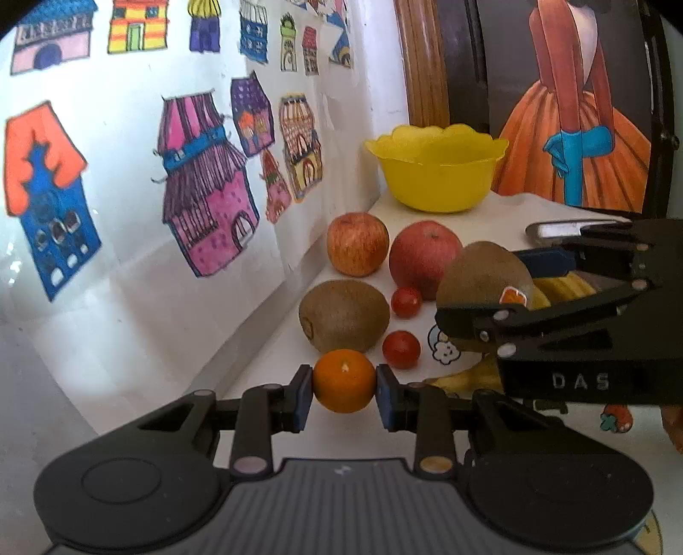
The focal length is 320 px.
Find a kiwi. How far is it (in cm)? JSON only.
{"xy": [340, 313], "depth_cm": 20.4}
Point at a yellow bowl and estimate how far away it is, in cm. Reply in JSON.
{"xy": [435, 168], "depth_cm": 36.8}
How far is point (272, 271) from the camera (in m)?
0.24
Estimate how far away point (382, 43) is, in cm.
43.8
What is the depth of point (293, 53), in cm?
23.9
